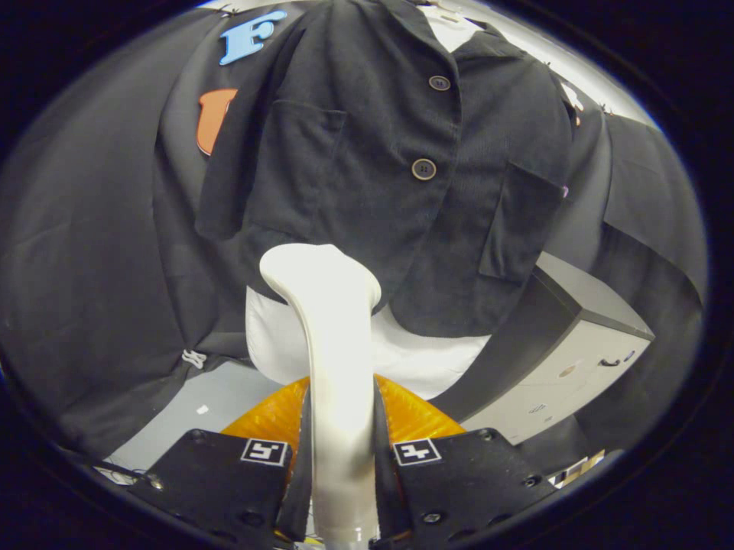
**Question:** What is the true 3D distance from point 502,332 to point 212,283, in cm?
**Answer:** 98.3 cm.

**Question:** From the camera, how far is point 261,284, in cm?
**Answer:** 21.9 cm.

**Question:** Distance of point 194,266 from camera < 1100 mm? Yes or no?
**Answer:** Yes.

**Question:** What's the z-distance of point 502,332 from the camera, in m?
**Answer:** 0.344 m.

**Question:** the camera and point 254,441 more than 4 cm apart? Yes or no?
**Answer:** Yes.

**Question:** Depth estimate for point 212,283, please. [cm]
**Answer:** 85.3 cm.

